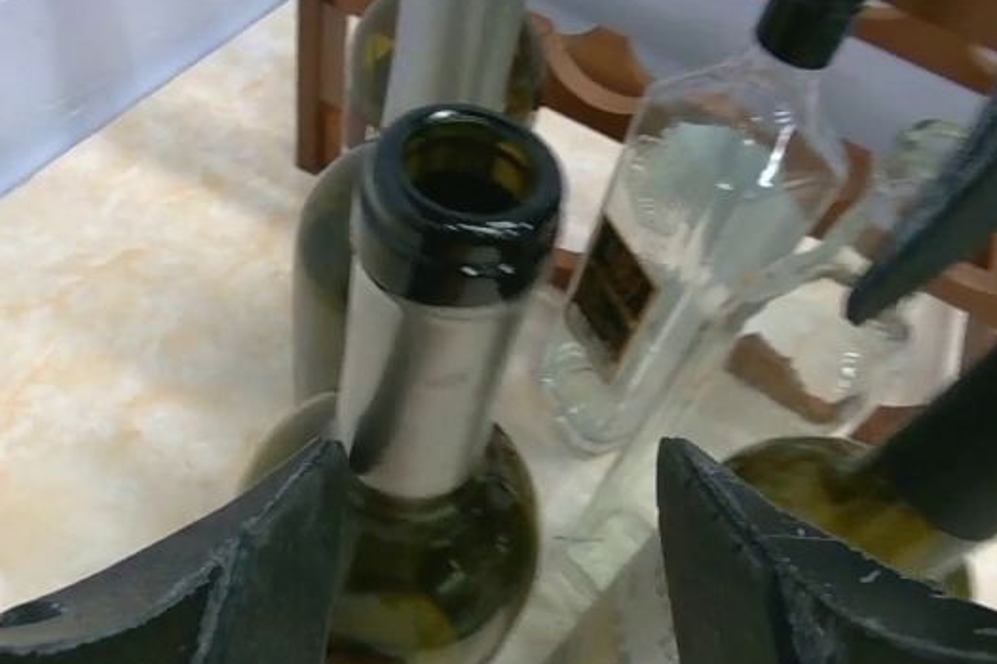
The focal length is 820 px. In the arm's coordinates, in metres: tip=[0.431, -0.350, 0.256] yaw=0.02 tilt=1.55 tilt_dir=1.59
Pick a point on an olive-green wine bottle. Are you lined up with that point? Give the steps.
Olive-green wine bottle: pixel (443, 42)
Spot straight below the gripper: (499, 461)
Gap right in the picture: about -0.016 m
Gap up in the picture: about 0.088 m
Picture right, in the arm's axes = (cos(yaw), sin(yaw)) = (cos(0.02), sin(0.02)) = (1.000, 0.020)
Picture up, in the arm's axes = (-sin(yaw), cos(yaw)) = (-0.020, 1.000)
Move = gap right * picture right + gap up * picture up = -0.016 * (1.000, 0.020) + 0.088 * (-0.020, 1.000) = (-0.018, 0.088) m
Goal = tip + move = (0.431, -0.350) + (-0.018, 0.088) = (0.413, -0.262) m
Length of the move = sqrt((-0.018)^2 + 0.088^2) = 0.090 m
Lined up (within 0.02 m)? 0.090 >= 0.02, so no
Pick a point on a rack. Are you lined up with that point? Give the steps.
Rack: pixel (946, 18)
Spot straight below the gripper: (499, 461)
Gap right in the picture: about 0.168 m
Gap up in the picture: about 0.210 m
Picture right, in the arm's axes = (cos(yaw), sin(yaw)) = (cos(0.02), sin(0.02)) = (1.000, 0.020)
Picture up, in the arm's axes = (-sin(yaw), cos(yaw)) = (-0.020, 1.000)
Move = gap right * picture right + gap up * picture up = 0.168 * (1.000, 0.020) + 0.210 * (-0.020, 1.000) = (0.164, 0.213) m
Goal = tip + move = (0.431, -0.350) + (0.164, 0.213) = (0.595, -0.137) m
Length of the move = sqrt(0.164^2 + 0.213^2) = 0.269 m
Lined up (within 0.02 m)? 0.269 >= 0.02, so no
